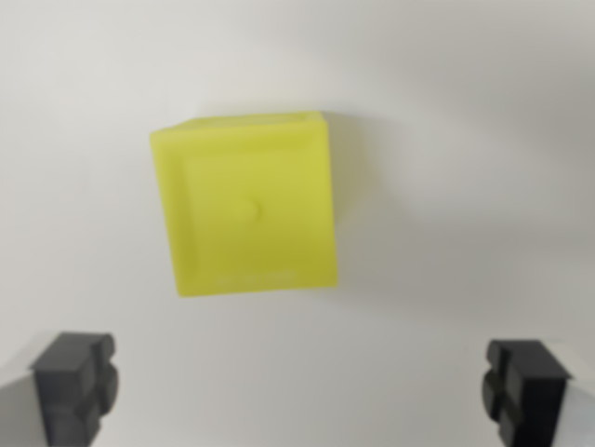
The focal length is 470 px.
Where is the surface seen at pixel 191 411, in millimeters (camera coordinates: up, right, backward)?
(-90, -55, -231)

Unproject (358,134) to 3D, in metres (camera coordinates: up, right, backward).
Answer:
(0.037, 0.022, -0.194)

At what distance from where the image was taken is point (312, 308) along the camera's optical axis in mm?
215

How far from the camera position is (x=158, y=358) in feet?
0.730

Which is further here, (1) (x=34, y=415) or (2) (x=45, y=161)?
(2) (x=45, y=161)

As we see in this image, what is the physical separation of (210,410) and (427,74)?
182 mm

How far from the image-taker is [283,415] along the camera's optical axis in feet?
0.758

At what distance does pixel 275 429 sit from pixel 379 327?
74 mm

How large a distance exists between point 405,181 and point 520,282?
0.231 feet

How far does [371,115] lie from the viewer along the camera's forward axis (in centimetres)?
19.2

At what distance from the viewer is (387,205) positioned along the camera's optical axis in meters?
0.202

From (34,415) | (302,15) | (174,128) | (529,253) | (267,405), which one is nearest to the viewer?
(34,415)

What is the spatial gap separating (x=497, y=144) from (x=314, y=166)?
9.2 centimetres

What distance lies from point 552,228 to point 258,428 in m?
0.165

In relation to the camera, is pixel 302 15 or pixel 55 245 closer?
pixel 302 15

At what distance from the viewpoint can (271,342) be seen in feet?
0.722

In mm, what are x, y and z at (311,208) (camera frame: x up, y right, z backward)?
(5, 2, -150)

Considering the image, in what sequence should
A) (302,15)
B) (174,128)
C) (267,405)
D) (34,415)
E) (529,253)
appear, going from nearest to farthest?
(34,415), (174,128), (302,15), (529,253), (267,405)

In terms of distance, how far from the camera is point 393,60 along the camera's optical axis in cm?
18.6

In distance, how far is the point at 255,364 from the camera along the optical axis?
223 mm

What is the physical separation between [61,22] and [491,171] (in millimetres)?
181

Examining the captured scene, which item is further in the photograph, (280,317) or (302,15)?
(280,317)

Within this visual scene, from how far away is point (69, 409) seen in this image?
3.48 inches
